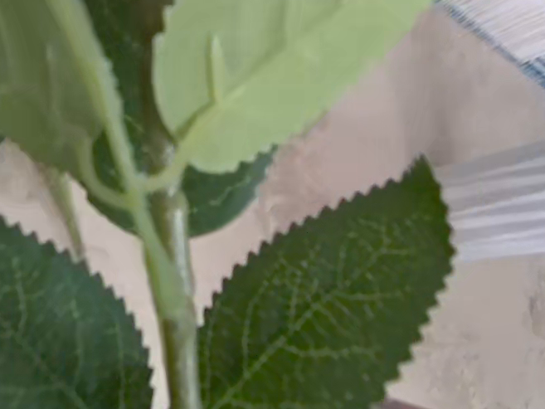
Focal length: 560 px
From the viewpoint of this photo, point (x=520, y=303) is 0.625 m away.
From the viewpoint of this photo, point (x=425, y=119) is 0.558 m away.
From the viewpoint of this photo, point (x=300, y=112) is 0.078 m away.
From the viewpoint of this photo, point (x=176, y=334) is 0.084 m away.
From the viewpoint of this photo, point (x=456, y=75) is 0.625 m away.
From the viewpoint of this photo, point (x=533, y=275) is 0.663 m away.
